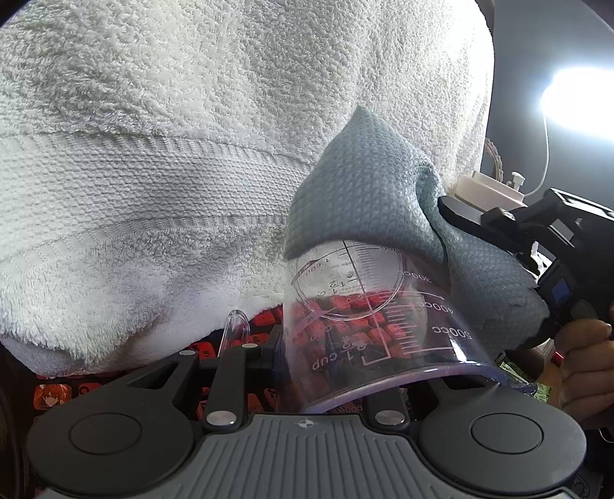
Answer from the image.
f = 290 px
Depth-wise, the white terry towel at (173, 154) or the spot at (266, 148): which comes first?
The white terry towel at (173, 154) is closer to the camera.
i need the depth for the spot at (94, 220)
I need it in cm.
It's 9.5 cm away.
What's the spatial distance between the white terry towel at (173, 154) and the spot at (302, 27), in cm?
Straight line: 11.7 cm.
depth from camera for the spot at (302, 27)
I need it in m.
Maybe 0.136 m.
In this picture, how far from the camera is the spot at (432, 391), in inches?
Its depth is about 2.6 in.
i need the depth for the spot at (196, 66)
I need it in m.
Close to 0.113 m.
